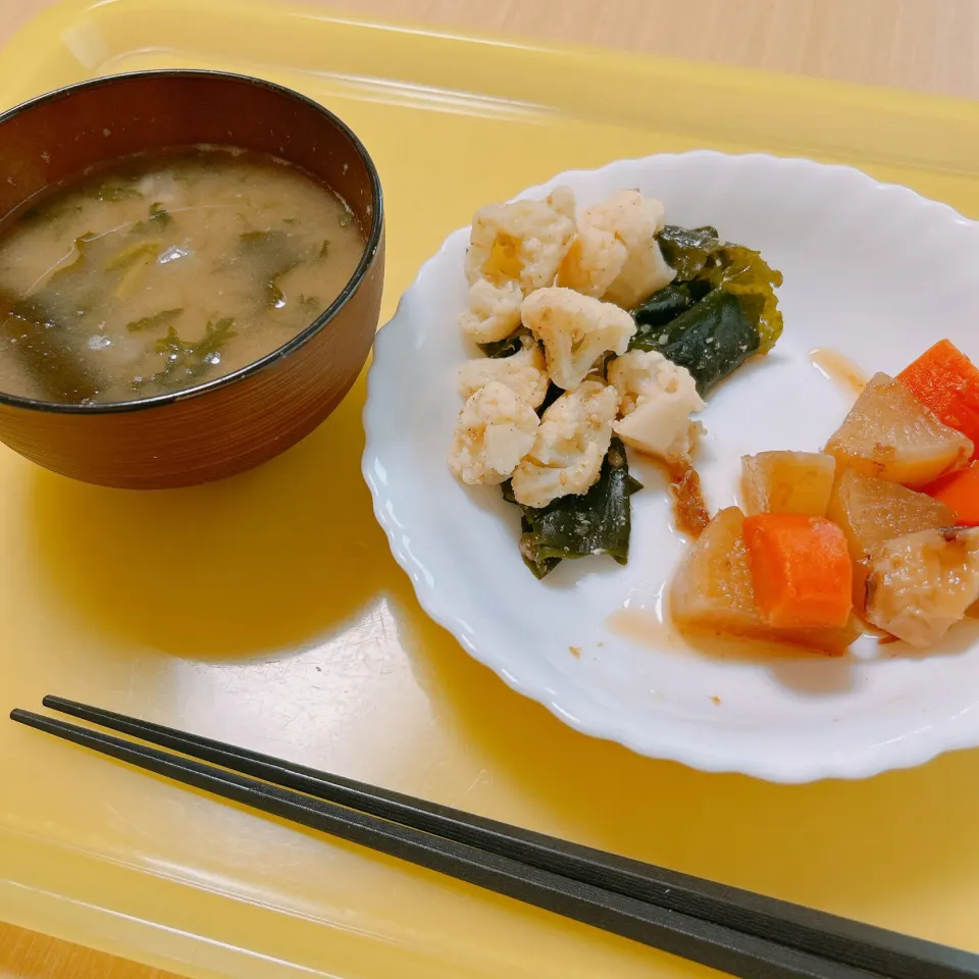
Can you tell how far the green seaweed on plate near x=581, y=519 is from the camera? Tell me briefly.
Close to 14 inches.
Please verify whether the lens is less than 42 inches from the spot at pixel x=975, y=184. Write 1 for yes and 0 for no.
1
Quick one: depth of the cauliflower floret near x=568, y=446? Tell me briefly.
Looks like 14 inches.
Along the viewing direction, how far away is the orange carrot piece near x=800, y=570? Tell me briefly.
Somewhere near 13 inches.
